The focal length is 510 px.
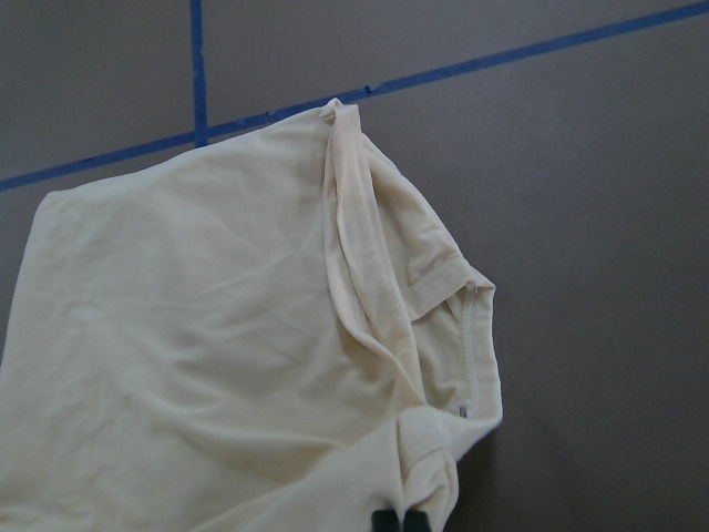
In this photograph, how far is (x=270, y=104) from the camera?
1.236ft

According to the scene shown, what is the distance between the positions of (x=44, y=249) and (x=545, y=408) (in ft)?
1.117

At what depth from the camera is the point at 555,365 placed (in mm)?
272

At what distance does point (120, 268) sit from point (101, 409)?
0.302ft

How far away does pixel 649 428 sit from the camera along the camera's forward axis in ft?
0.827

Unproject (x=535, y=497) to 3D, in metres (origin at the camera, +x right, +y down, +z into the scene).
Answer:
(0.087, 0.113, 0.249)

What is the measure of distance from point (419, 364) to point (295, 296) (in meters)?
0.087

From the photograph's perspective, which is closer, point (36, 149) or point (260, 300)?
point (260, 300)

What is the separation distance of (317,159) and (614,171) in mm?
184

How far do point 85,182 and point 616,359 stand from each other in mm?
374

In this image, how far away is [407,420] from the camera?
0.835 ft

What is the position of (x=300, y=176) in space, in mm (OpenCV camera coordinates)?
(-36, -57, 336)

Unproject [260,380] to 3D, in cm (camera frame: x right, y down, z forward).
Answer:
(-5.5, 6.7, 29.5)

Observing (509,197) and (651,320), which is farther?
(509,197)

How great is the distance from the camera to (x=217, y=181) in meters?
0.341

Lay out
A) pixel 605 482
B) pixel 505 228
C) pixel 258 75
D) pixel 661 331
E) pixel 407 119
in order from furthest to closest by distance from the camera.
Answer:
1. pixel 258 75
2. pixel 407 119
3. pixel 505 228
4. pixel 661 331
5. pixel 605 482

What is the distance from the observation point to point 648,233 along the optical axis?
0.290 metres

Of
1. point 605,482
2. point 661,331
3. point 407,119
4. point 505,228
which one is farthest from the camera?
point 407,119

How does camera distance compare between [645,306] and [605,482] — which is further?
[645,306]

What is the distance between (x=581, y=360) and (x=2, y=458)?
0.334 metres

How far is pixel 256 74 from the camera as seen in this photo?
15.38 inches

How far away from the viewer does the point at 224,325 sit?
12.33 inches

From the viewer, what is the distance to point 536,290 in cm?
28.9
